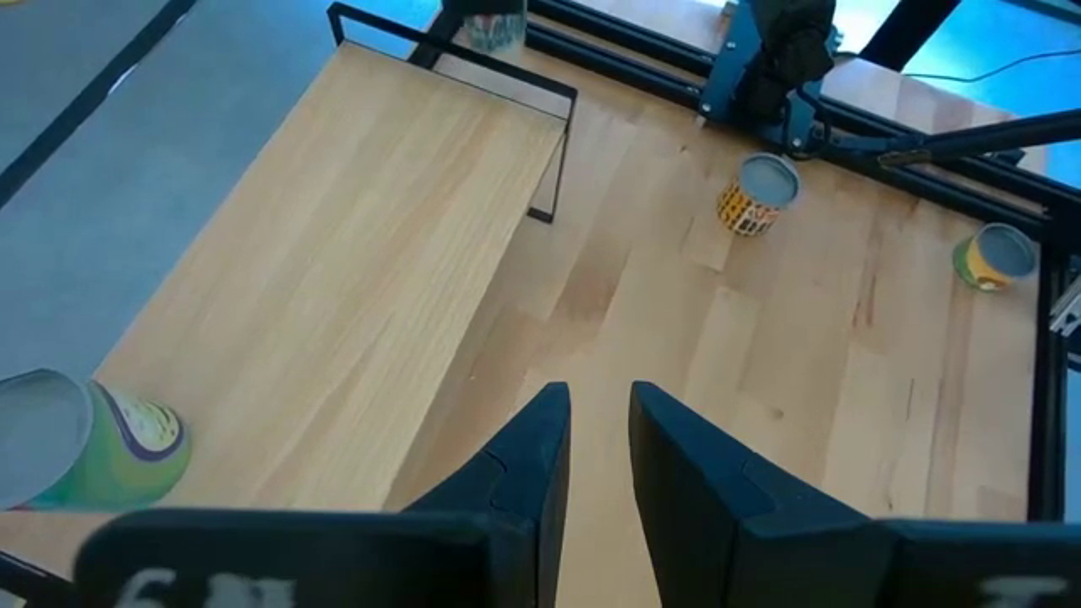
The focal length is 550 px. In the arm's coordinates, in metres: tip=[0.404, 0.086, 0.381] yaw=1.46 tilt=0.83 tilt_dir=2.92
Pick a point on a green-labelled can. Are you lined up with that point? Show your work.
Green-labelled can: pixel (95, 445)
Spot straight below the gripper: (504, 545)
Error right in the image ≈ -0.196 m
Error up in the image ≈ 0.024 m
Image right, in the arm's axes = (cos(yaw), sin(yaw)) = (cos(1.46), sin(1.46)) = (0.111, 0.994)
Image up, in the arm's axes = (-sin(yaw), cos(yaw)) = (-0.994, 0.111)
Move = error right × image right + error up × image up = -0.196 × (0.111, 0.994) + 0.024 × (-0.994, 0.111) = (-0.046, -0.192) m
New position = tip + move = (0.404, 0.086) + (-0.046, -0.192) = (0.358, -0.106) m
Distance to move = √((-0.046)² + (-0.192)²) = 0.197 m
Lined up (within 0.02 m)? 0.197 ≥ 0.02, so no
